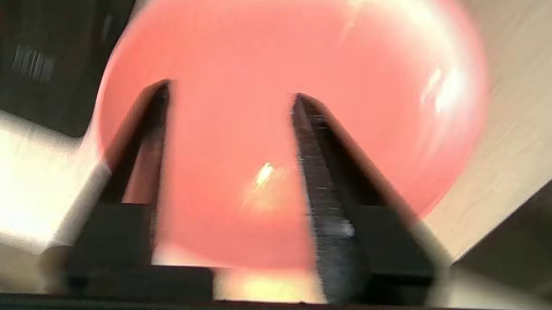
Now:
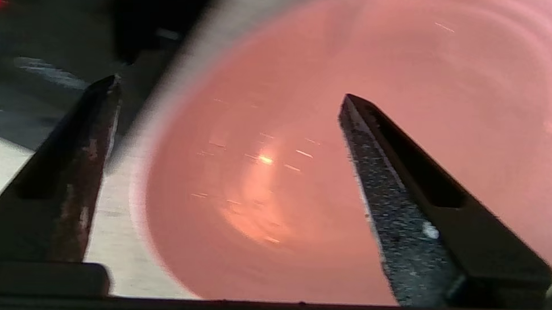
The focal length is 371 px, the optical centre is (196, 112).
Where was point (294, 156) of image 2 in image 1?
[226, 120]
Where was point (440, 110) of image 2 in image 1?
[333, 72]
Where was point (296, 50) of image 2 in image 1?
[205, 32]
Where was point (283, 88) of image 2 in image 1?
[203, 63]
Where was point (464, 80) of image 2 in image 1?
[342, 44]
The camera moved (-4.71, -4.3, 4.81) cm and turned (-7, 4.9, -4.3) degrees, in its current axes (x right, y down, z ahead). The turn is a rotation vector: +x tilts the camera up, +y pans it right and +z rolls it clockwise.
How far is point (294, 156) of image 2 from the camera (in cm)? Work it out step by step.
Match in image 1: (226, 120)
Lens distortion: small
Corrected for the turn = (226, 120) rotated by (7, -4.9, 4.3) degrees = (195, 76)
Shift in x = 195 - 294 = -99 px
Pixels from centre = 195 - 196 = -1 px
Depth = (focal length * move right - pixels from centre * move ahead) / shift = (371 * (-4.71) - (-1) * 4.81) / (-99) = (-1747.41 - (-4.81)) / (-99) = -1742.6 / (-99) = 17.6 cm
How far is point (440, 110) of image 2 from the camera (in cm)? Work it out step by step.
Match in image 1: (333, 72)
Lens distortion: small
Corrected for the turn = (333, 72) rotated by (7, -4.9, 4.3) degrees = (304, 36)
Shift in x = 304 - 440 = -136 px
Pixels from centre = 304 - 196 = 108 px
Depth = (focal length * move right - pixels from centre * move ahead) / shift = (371 * (-4.71) - 108 * 4.81) / (-136) = (-1747.41 - 519.48) / (-136) = -2266.89 / (-136) = 16.7 cm
